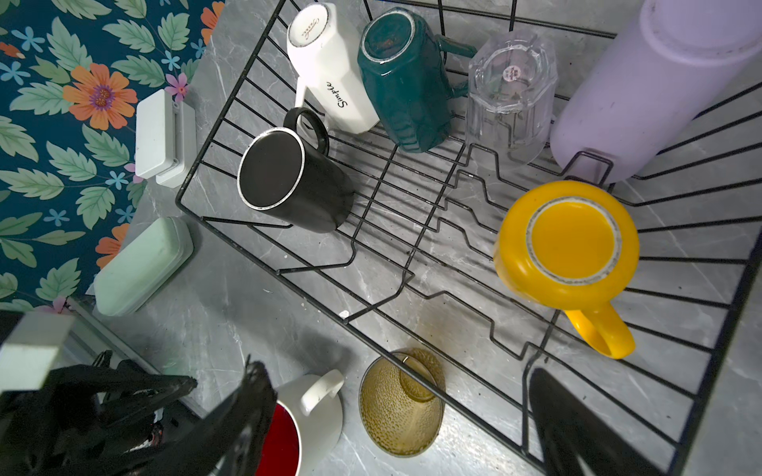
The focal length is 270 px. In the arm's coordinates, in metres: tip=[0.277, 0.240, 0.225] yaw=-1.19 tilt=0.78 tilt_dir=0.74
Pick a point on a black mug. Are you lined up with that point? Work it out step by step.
Black mug: at (295, 185)
Spot straight below the gripper: (460, 329)
Offset right in the image ≈ -0.123 m
Offset up in the image ≈ 0.121 m
Image right, in the arm's axes = (cos(yaw), sin(yaw)) = (cos(-1.19), sin(-1.19)) = (0.372, -0.928)
Image up, in the arm's axes = (-sin(yaw), cos(yaw)) = (0.928, 0.372)
Move = offset right × image right + offset up × image up = -0.123 × (0.372, -0.928) + 0.121 × (0.928, 0.372) = (0.067, 0.159) m
New position = tip + move = (0.277, 0.240) + (0.067, 0.159) = (0.344, 0.399) m
Distance to move = √(0.067² + 0.159²) = 0.173 m
Lined up (within 0.02 m)? 0.173 ≥ 0.02, so no
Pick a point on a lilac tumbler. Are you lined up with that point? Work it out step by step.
Lilac tumbler: at (673, 60)
Spot straight below the gripper: (460, 329)
Offset right in the image ≈ 0.136 m
Offset up in the image ≈ 0.141 m
Image right, in the arm's axes = (cos(yaw), sin(yaw)) = (cos(-1.19), sin(-1.19)) = (0.372, -0.928)
Image up, in the arm's axes = (-sin(yaw), cos(yaw)) = (0.928, 0.372)
Move = offset right × image right + offset up × image up = 0.136 × (0.372, -0.928) + 0.141 × (0.928, 0.372) = (0.181, -0.074) m
New position = tip + move = (0.277, 0.240) + (0.181, -0.074) = (0.458, 0.166) m
Distance to move = √(0.181² + (-0.074)²) = 0.196 m
Lined up (within 0.02 m)? 0.196 ≥ 0.02, so no
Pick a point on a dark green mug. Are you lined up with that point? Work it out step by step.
Dark green mug: at (408, 88)
Spot straight below the gripper: (460, 329)
Offset right in the image ≈ -0.018 m
Offset up in the image ≈ 0.191 m
Image right, in the arm's axes = (cos(yaw), sin(yaw)) = (cos(-1.19), sin(-1.19)) = (0.372, -0.928)
Image up, in the arm's axes = (-sin(yaw), cos(yaw)) = (0.928, 0.372)
Move = offset right × image right + offset up × image up = -0.018 × (0.372, -0.928) + 0.191 × (0.928, 0.372) = (0.171, 0.088) m
New position = tip + move = (0.277, 0.240) + (0.171, 0.088) = (0.448, 0.328) m
Distance to move = √(0.171² + 0.088²) = 0.192 m
Lined up (within 0.02 m)? 0.192 ≥ 0.02, so no
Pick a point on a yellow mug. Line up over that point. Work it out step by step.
Yellow mug: at (567, 246)
Spot straight below the gripper: (460, 329)
Offset right in the image ≈ 0.082 m
Offset up in the image ≈ 0.056 m
Image right, in the arm's axes = (cos(yaw), sin(yaw)) = (cos(-1.19), sin(-1.19)) = (0.372, -0.928)
Image up, in the arm's axes = (-sin(yaw), cos(yaw)) = (0.928, 0.372)
Move = offset right × image right + offset up × image up = 0.082 × (0.372, -0.928) + 0.056 × (0.928, 0.372) = (0.082, -0.055) m
New position = tip + move = (0.277, 0.240) + (0.082, -0.055) = (0.359, 0.185) m
Distance to move = √(0.082² + (-0.055)²) = 0.099 m
Lined up to begin with (within 0.02 m)? 0.099 ≥ 0.02, so no
